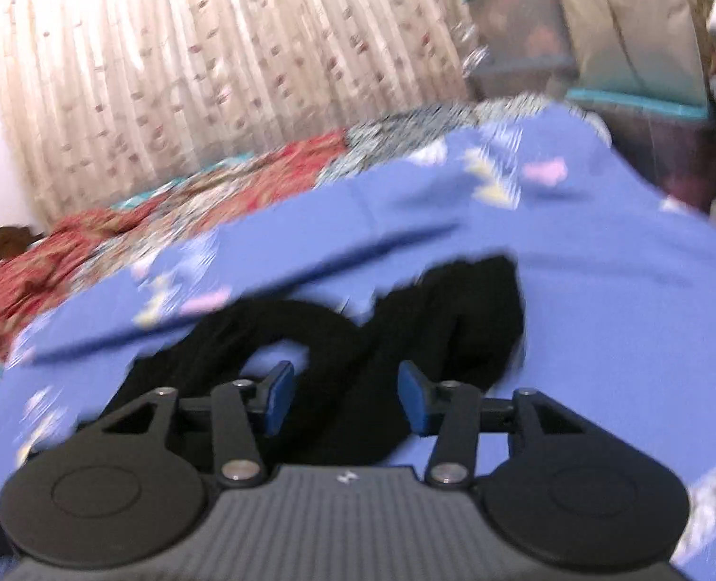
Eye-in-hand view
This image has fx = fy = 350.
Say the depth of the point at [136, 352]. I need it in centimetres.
47.2 cm
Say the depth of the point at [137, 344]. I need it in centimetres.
48.2 cm
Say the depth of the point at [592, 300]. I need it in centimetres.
26.4 cm
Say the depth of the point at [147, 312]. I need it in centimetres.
49.6 cm
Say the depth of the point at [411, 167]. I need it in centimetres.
52.7 cm
